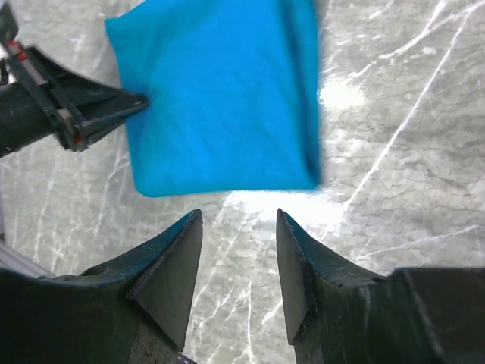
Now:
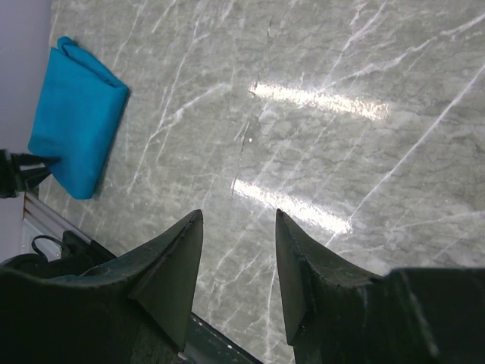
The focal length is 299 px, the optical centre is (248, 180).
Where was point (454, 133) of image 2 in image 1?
[405, 158]
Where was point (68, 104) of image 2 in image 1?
hidden
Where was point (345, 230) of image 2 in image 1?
hidden
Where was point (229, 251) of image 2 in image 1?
[203, 288]
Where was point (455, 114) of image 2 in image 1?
[404, 139]
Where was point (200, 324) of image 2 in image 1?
[185, 362]
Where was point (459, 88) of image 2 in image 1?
[404, 112]
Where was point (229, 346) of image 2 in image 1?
out of view
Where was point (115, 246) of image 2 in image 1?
hidden
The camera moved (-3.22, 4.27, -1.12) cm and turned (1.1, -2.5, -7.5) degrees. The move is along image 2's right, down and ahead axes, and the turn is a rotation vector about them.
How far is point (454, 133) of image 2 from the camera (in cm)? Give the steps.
Same point in image 1: (405, 158)
Lens distortion: small
Corrected for the turn = (405, 158) rotated by (-1.1, 2.5, 7.5) degrees = (423, 185)
Shift in y = 185 - 133 = 52 px
Pixels from centre = 185 - 180 = 5 px
Depth = (focal length × move down - pixels from centre × move ahead) / shift = (299 × 4.27 - 5 × (-1.12)) / 52 = (1276.73 - (-5.6)) / 52 = 1282.33 / 52 = 24.7 cm
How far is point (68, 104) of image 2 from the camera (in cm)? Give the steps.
Same point in image 1: hidden, so can't triangulate
Depth by eye ≈ 50.5 cm
